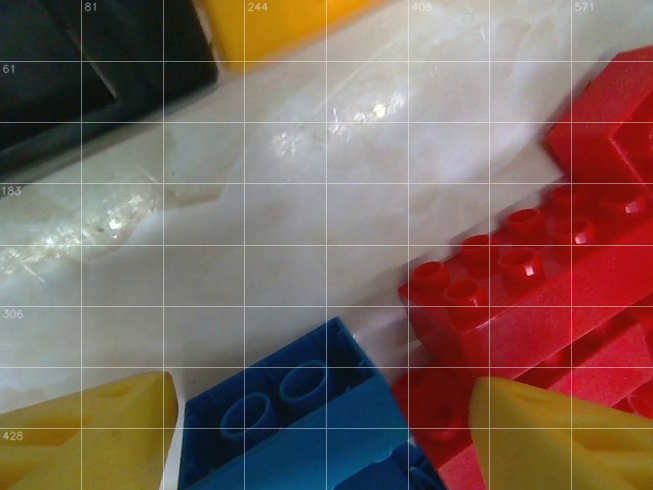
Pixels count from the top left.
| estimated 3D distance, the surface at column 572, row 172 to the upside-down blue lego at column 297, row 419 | 101 mm |
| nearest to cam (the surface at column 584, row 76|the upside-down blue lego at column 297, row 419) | the upside-down blue lego at column 297, row 419 |
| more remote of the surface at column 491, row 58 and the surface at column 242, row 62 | the surface at column 491, row 58 |
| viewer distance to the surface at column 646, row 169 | 101 mm |
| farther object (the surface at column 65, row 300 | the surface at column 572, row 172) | the surface at column 572, row 172 |
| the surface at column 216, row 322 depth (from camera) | 105 mm |
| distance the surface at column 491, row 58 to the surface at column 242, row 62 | 77 mm |
